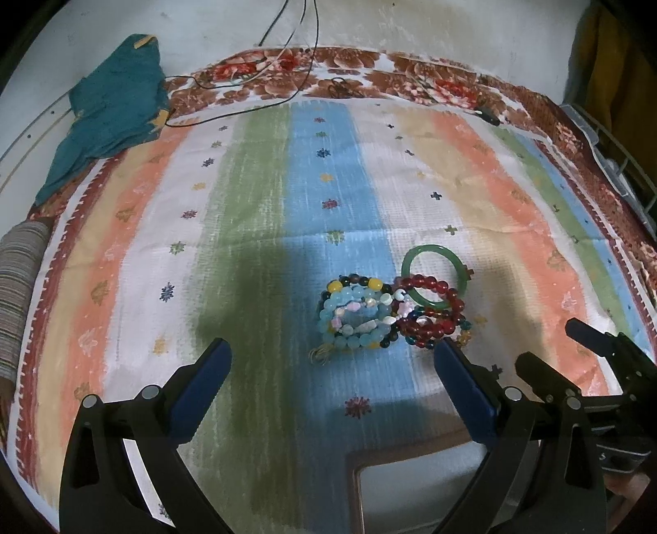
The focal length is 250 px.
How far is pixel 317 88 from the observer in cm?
51.9

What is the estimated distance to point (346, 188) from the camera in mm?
320

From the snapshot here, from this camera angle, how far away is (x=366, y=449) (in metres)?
0.17

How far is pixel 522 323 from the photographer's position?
22.5 centimetres

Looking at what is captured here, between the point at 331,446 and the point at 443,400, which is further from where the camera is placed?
the point at 443,400

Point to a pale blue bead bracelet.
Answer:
(355,315)

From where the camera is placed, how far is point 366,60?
0.57 meters

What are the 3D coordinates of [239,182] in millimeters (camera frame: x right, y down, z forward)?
(-132, -124, 322)

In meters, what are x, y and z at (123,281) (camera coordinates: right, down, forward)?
(-0.257, 0.013, 0.230)

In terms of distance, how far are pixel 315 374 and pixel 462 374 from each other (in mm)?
145

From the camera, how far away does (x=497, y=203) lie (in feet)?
1.06

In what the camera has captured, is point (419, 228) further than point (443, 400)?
Yes

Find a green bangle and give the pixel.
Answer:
[437,277]

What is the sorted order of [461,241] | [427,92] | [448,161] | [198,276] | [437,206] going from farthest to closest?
[427,92] → [448,161] → [437,206] → [461,241] → [198,276]

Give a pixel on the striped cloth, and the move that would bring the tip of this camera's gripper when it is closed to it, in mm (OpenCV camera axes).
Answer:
(262, 206), offset (-88, -115, 169)

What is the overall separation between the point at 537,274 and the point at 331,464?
33.3 cm

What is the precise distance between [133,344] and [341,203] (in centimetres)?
29.3

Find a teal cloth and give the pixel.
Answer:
[110,110]

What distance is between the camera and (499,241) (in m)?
0.28

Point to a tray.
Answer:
[410,485]

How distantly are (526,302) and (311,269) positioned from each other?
0.854ft

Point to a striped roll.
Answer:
[16, 296]

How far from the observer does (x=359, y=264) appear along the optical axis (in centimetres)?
26.0
